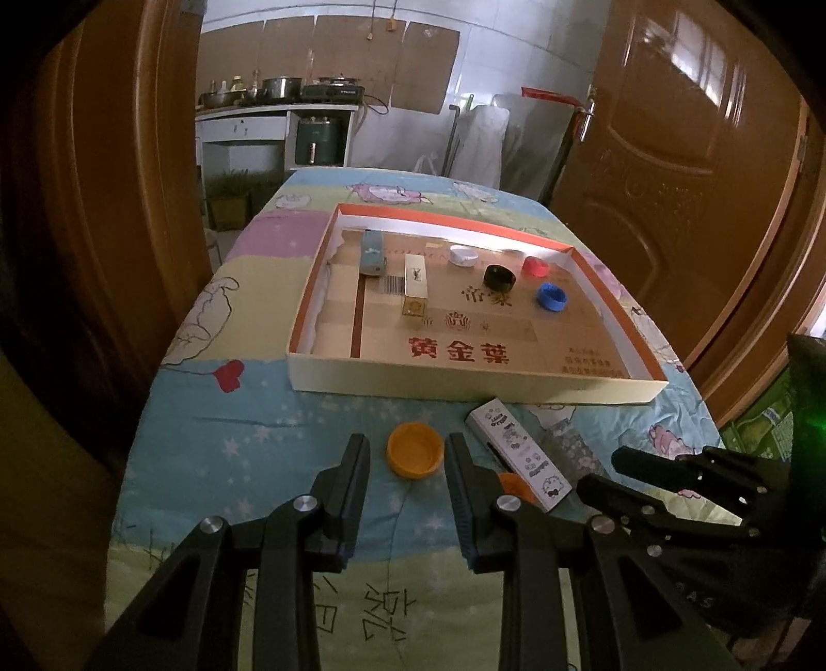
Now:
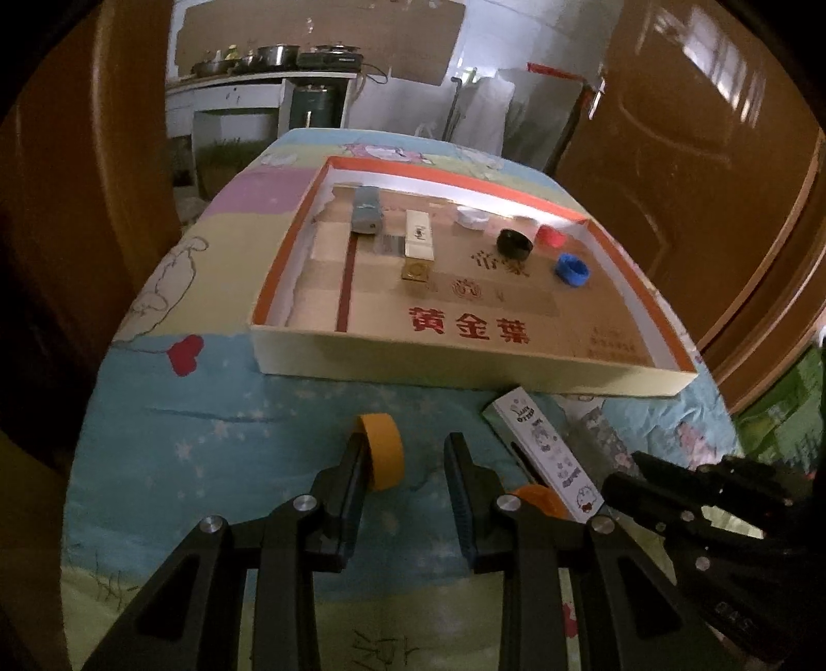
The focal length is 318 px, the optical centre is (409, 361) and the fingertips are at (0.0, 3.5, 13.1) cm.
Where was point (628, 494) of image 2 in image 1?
[598, 491]
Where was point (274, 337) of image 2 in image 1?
[303, 362]
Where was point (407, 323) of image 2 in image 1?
[407, 350]
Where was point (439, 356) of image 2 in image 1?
[433, 376]
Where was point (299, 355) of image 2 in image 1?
[323, 377]
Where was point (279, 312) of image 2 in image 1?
[306, 343]
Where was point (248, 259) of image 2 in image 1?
[276, 298]
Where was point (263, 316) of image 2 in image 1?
[295, 346]
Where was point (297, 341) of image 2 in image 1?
[321, 365]
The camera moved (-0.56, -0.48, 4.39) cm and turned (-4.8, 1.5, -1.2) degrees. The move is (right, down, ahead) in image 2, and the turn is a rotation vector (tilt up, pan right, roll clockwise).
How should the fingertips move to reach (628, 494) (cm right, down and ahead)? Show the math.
Match in image 1: (598, 491)
Lens distortion: too large to triangulate
Estimated depth ≈ 11.1 cm
Right of the camera ≈ 10.1 cm
Down from the camera ≈ 6.1 cm
Offset = (right, down, depth) − fingertips = (10.1, 6.1, 11.1) − (0.0, 3.5, 13.1) = (10.1, 2.6, -2.0) cm
Between the fingers? no
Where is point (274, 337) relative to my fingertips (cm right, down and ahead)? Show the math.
Match in image 1: (303, 362)
Lens distortion: too large to triangulate
Estimated depth ≈ 11.7 cm
Right of the camera ≈ -5.3 cm
Down from the camera ≈ -0.9 cm
Offset = (right, down, depth) − fingertips = (-5.3, -0.9, 11.7) − (0.0, 3.5, 13.1) = (-5.3, -4.4, -1.4) cm
Between the fingers? no
